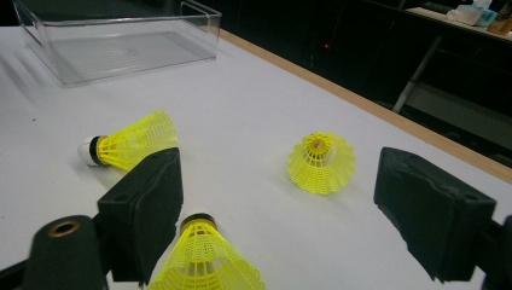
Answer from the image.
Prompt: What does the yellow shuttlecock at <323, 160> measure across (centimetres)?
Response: 6.4 cm.

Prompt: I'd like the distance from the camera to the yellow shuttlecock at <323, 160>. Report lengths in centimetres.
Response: 27.3 cm.

